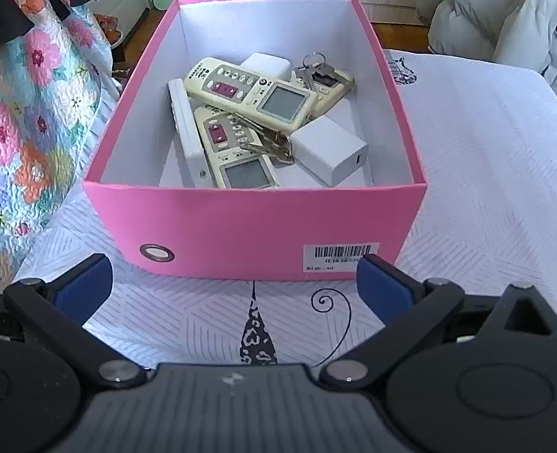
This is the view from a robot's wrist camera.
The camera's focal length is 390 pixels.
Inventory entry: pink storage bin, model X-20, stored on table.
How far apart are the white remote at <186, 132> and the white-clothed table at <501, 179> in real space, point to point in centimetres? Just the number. 31.0
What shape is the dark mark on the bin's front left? Oval
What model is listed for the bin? The bin's listed model is X-20.
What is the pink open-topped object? A storage bin
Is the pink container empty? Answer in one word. No
